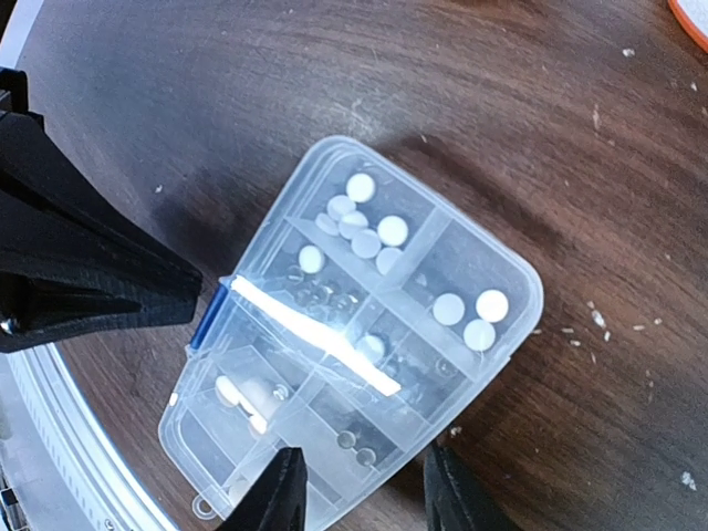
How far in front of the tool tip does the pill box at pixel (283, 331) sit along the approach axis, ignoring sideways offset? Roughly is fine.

0.03 meters.

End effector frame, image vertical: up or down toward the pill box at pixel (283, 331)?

Up.

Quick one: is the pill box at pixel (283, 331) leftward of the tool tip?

Yes.

